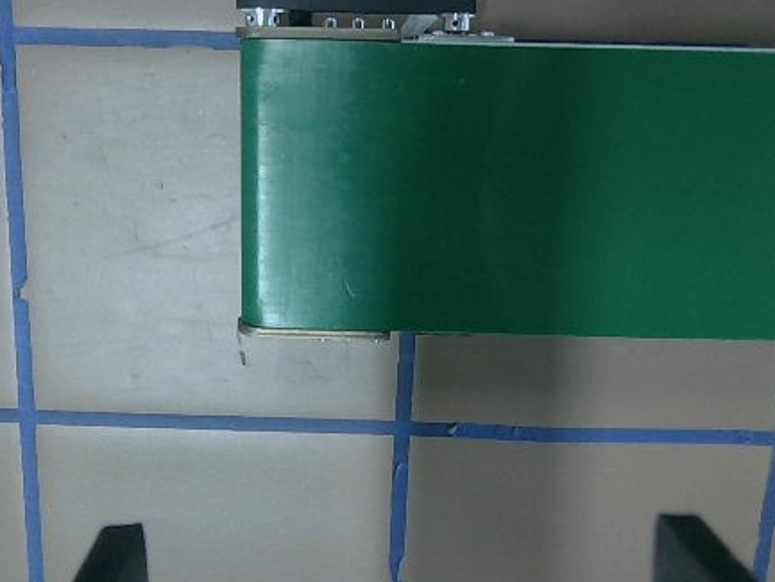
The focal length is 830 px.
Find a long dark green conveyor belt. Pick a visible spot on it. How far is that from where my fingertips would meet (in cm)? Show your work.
Where the fingertips would meet: at (393, 537), depth: about 16.0 cm
Long dark green conveyor belt: at (521, 190), depth: about 42.1 cm
Forward = object depth - fingertip depth = 42.1 - 16.0 = 26.1 cm
Right of the fingertips: about 8.5 cm
Down from the fingertips: about -8.2 cm
Straight-line distance = sqrt(forward^2 + right^2 + down^2) = sqrt(26.1^2 + 8.5^2 + (-8.2)^2) = 28.6 cm
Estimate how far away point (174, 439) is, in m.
0.53
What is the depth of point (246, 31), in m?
0.41
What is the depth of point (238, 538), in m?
0.55
